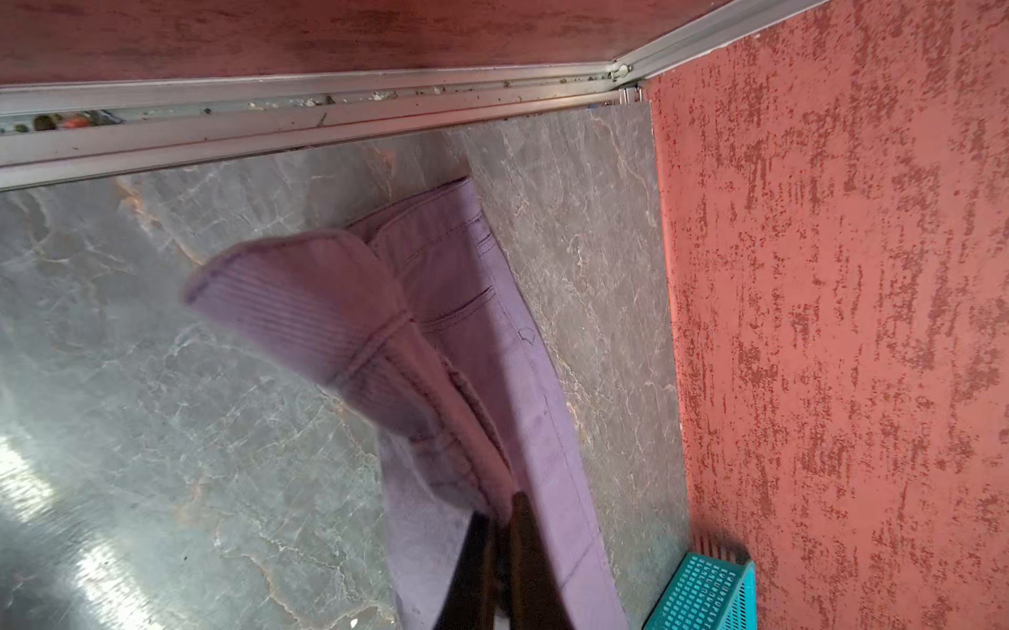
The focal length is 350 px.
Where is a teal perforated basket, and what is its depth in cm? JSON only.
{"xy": [709, 598], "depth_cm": 61.7}
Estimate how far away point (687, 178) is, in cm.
52.4
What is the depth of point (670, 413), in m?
0.623
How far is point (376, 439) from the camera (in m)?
0.287
